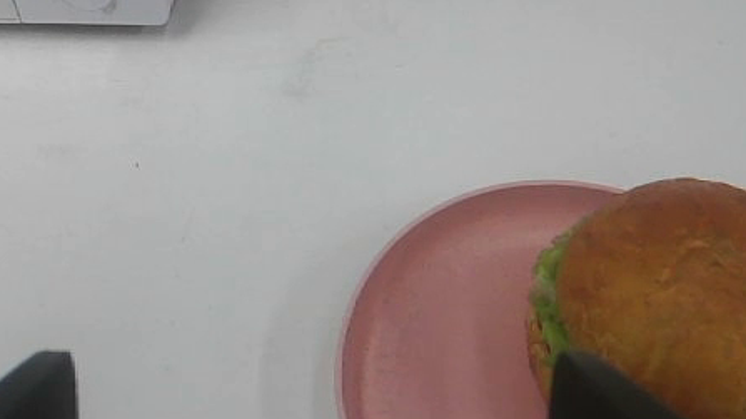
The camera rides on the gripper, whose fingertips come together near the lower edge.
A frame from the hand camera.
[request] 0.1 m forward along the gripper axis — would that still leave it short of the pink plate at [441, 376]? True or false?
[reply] true
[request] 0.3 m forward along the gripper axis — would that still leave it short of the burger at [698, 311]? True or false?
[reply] false
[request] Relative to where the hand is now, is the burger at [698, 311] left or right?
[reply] Right, as far as I can tell.
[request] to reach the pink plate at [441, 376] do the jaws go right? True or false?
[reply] true
